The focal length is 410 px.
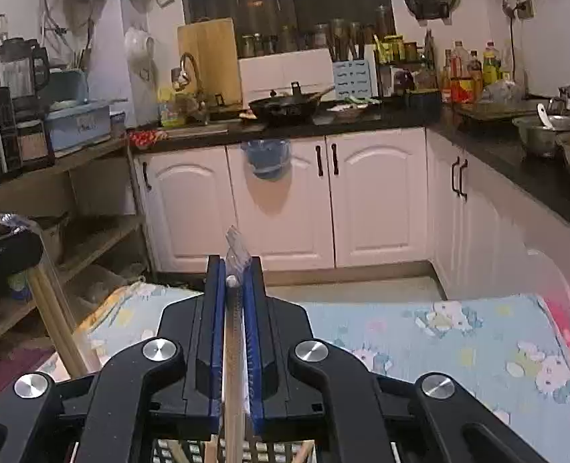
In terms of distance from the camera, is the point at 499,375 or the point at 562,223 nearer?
the point at 499,375

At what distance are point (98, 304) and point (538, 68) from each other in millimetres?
1959

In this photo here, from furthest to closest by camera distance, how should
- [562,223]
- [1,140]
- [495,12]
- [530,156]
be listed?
[495,12]
[1,140]
[530,156]
[562,223]

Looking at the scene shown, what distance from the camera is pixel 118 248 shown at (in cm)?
176.3

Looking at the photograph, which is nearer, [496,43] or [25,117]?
[25,117]

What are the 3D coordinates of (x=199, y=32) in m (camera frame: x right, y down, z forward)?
(-0.438, -1.047, 1.956)

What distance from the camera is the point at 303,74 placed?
6.621ft

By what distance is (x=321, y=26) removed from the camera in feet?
6.487

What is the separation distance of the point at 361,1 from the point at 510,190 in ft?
5.169

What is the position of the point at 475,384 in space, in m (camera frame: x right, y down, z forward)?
(0.245, 0.201, 0.461)

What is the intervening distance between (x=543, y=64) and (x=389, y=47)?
80.0cm

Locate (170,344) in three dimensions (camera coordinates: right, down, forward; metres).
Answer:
(-0.023, 0.024, 0.081)

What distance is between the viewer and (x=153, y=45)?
1.889 meters

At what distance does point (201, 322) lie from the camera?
0.299 ft

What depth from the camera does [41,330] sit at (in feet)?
3.668

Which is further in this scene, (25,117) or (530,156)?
(25,117)

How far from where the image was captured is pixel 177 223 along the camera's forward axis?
1796 millimetres

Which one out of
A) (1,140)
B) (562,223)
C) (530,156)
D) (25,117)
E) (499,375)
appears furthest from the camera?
(25,117)

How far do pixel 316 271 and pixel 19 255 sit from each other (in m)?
1.688

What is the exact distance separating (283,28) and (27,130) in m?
1.475

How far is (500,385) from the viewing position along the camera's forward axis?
17.59 inches

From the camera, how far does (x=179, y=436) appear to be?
0.073 meters

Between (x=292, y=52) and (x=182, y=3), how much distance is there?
0.676 metres
